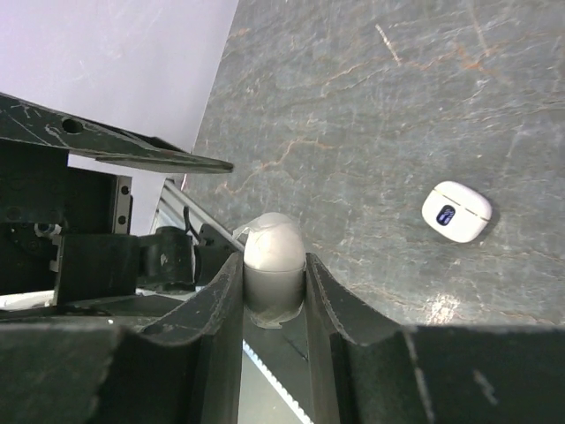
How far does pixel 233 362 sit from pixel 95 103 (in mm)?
675

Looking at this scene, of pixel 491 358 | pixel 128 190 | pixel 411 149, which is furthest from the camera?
pixel 411 149

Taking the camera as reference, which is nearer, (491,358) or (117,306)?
(491,358)

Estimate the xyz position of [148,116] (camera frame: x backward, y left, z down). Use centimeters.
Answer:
(-69.5, 26.7, -19.5)

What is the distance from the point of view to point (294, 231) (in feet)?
0.453

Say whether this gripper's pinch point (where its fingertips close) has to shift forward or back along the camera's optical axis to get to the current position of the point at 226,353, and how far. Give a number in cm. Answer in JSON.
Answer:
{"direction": "back", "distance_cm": 7.0}

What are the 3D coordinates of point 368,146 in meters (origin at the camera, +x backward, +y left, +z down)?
(-0.392, -0.100, -0.076)

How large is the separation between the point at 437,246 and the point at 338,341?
0.295 m

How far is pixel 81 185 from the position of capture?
0.690ft

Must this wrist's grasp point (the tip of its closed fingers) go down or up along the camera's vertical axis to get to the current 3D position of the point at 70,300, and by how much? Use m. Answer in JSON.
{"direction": "down", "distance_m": 0.030}

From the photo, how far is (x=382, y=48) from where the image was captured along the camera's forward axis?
1.290ft

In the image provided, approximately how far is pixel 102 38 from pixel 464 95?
1.940ft

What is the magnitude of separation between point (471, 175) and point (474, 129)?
4.2 cm

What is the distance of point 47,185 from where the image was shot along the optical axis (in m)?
0.184

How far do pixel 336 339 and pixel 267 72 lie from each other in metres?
0.542

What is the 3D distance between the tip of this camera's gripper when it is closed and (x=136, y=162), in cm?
9.4

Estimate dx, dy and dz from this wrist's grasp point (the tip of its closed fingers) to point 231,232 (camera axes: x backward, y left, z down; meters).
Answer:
(-0.416, 0.078, 0.012)

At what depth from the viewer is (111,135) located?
0.175 meters

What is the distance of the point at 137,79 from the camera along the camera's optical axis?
0.655 metres

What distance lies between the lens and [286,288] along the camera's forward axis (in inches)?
5.06

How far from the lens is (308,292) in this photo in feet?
0.382

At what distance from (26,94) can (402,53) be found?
58.5cm

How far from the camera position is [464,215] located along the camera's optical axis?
28.7 centimetres

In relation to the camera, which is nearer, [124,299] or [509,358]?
[509,358]

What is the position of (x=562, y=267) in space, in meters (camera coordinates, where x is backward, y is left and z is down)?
(-0.254, -0.210, 0.041)

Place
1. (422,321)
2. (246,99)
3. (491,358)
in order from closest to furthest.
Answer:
(491,358) < (422,321) < (246,99)

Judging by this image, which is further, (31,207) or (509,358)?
(31,207)
